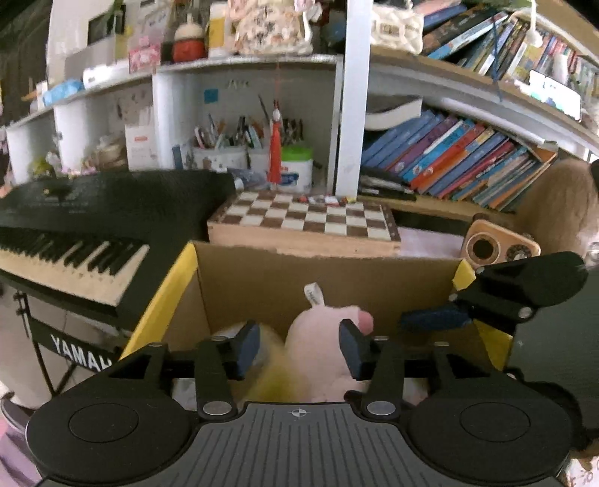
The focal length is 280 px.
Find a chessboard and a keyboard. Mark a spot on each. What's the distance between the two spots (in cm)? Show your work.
Chessboard: at (285, 224), depth ≈ 39.8 cm
Keyboard: at (92, 245), depth ≈ 37.8 cm
Offset across the image ≈ 33.2 cm
Depth offset = 39.8 - 37.8 = 2.0 cm
Total distance = √(offset across the image² + depth offset²) = √(33.2² + 2.0²) = 33.3 cm
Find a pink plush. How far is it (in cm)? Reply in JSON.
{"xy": [315, 356], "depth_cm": 19.2}
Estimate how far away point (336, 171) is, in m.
0.479
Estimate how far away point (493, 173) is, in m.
0.500
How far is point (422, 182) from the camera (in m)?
0.539
